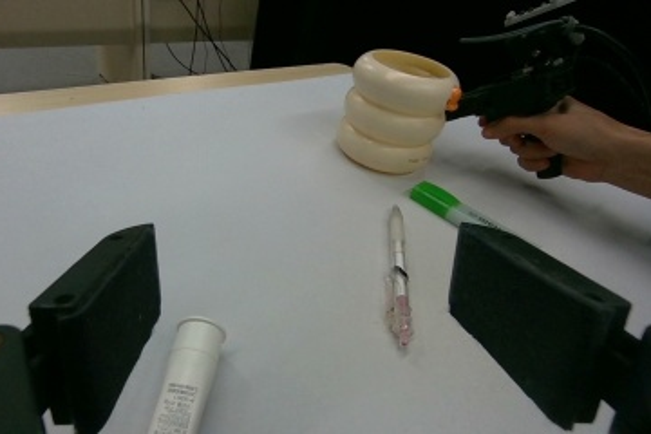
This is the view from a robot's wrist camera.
farther target (the cream pen holder at pixel (400, 94), the white tube at pixel (188, 382)): The cream pen holder.
the cream pen holder at pixel (400, 94) measured width: 9.7 cm.
